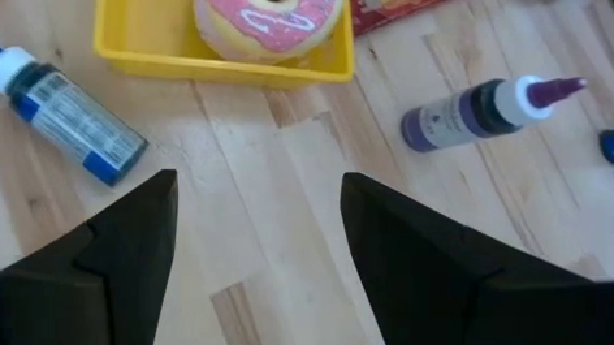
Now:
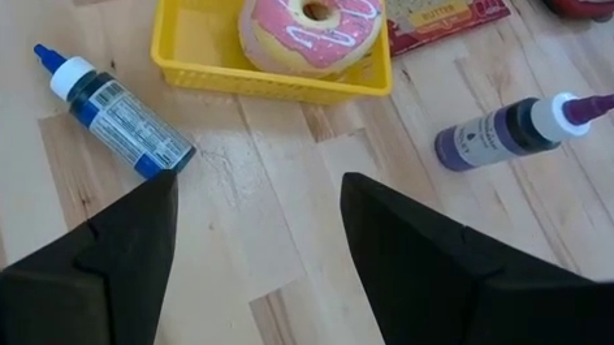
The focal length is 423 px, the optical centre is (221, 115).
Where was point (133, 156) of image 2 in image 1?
[79, 154]
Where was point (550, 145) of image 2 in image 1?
[513, 128]
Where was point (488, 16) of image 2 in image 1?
out of view
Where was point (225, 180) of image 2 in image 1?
[183, 172]
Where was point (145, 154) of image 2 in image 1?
[92, 151]
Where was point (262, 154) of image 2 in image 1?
[221, 143]
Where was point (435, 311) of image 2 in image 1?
on the gripper
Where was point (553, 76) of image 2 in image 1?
[521, 49]
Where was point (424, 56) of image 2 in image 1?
[392, 33]
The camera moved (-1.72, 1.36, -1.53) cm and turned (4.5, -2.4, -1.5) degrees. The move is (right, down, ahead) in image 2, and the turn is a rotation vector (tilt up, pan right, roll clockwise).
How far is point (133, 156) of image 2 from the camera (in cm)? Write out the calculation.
Same point in image 1: (79, 154)
Lens distortion: small
Without the rotation = (79, 154) rotated by (-4.5, 2.4, 1.5) degrees = (96, 184)
Parallax in x = 96 − 133 = -37 px
Pixels from centre = 96 − 221 = -125 px
Depth = (focal length × move right − pixels from centre × move ahead) ÷ parallax = (423 × (-1.72) − (-125) × (-1.53)) ÷ (-37) = (-727.56 − 191.25) ÷ (-37) = -918.81 ÷ (-37) = 24.8 cm
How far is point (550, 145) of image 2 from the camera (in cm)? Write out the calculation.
Same point in image 1: (513, 128)
Lens distortion: small
Without the rotation = (513, 128) rotated by (-4.5, 2.4, 1.5) degrees = (541, 171)
Parallax in y = 171 − 145 = 26 px
Pixels from centre = 171 − 115 = 56 px
Depth = (focal length × move down − pixels from centre × move ahead) ÷ parallax = (423 × 1.36 − 56 × (-1.53)) ÷ 26 = (575.28 − (-85.68)) ÷ 26 = 660.96 ÷ 26 = 25.4 cm
